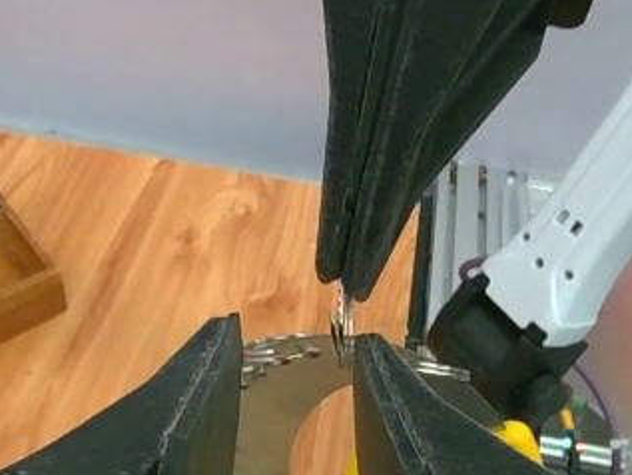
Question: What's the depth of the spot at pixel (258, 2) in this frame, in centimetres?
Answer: The distance between the camera and the spot at pixel (258, 2) comes out to 71.6 cm.

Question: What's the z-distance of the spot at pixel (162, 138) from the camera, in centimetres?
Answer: The spot at pixel (162, 138) lies at roughly 84.0 cm from the camera.

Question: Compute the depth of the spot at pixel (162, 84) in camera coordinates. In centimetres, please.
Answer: Judging by eye, the spot at pixel (162, 84) is 79.2 cm from the camera.

